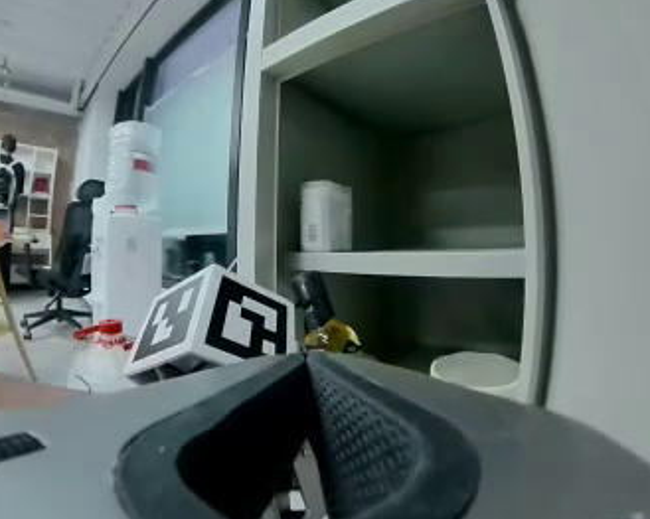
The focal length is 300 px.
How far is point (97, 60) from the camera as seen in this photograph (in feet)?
7.981

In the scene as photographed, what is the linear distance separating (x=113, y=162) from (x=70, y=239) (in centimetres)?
95.5

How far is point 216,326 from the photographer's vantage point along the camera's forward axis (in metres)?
0.154

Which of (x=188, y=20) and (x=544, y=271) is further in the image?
(x=188, y=20)

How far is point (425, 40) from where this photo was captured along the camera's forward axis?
0.873 feet

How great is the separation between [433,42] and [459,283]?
17.16 inches

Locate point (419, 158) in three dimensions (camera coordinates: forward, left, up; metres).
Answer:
(0.590, -0.202, 0.206)

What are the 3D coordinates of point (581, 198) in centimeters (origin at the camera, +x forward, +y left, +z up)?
(12.9, -13.5, 2.6)

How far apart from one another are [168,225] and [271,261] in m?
2.101

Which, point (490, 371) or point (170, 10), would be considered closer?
point (490, 371)

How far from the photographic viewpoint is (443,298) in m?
0.588

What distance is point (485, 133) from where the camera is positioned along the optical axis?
1.666 ft

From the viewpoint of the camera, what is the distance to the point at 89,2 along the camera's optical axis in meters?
1.633

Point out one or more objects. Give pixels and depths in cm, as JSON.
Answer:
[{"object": "white cup", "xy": [477, 373], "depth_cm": 31.8}, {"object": "bottle", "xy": [334, 336], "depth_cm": 28.7}, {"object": "white box", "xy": [326, 216], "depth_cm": 32.9}]

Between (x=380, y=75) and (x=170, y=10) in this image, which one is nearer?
(x=380, y=75)

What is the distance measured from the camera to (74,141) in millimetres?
3132

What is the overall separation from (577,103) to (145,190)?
5.209 ft

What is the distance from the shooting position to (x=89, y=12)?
175.0 cm
